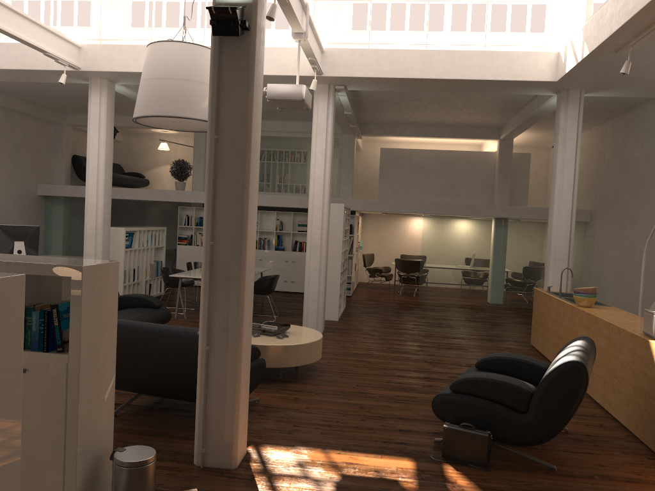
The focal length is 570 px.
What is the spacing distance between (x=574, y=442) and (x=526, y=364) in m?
0.96

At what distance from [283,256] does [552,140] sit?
9711 millimetres

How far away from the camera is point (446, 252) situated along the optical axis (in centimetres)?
1691

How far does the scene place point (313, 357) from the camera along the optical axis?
818cm

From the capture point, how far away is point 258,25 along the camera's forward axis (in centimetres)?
507

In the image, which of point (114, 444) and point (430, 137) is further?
point (430, 137)

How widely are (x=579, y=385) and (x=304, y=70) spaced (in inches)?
296

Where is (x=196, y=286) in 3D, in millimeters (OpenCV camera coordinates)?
(-4141, 1300, 17871)

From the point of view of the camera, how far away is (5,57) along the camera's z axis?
11233 millimetres

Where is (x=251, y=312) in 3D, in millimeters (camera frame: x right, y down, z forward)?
(-726, 646, 5430)

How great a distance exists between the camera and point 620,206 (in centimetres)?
1395

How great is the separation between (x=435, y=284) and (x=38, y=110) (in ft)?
42.9

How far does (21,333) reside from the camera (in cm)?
337

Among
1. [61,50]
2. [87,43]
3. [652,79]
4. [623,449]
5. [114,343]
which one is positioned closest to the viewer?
[114,343]

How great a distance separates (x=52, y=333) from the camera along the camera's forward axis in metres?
4.11

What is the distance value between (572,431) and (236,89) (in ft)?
17.5

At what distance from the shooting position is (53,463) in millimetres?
4074

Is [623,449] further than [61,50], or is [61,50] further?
[61,50]

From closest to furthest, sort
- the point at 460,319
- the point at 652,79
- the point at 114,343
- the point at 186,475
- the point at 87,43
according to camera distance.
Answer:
the point at 114,343 → the point at 186,475 → the point at 652,79 → the point at 87,43 → the point at 460,319

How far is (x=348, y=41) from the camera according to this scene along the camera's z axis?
454 inches

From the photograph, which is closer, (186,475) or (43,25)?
(186,475)

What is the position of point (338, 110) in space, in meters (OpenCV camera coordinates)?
(0.27, -3.30, 13.83)

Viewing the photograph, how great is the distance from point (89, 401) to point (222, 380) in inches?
49.1
